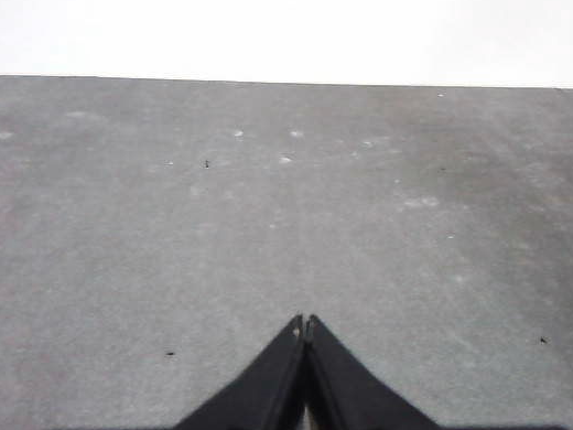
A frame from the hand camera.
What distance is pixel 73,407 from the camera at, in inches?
9.8 in
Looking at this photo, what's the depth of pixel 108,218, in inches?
15.8 in
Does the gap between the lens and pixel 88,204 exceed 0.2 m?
Yep
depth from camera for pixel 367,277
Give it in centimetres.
34.5 cm
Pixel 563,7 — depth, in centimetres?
71.0 cm
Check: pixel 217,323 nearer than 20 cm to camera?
Nope
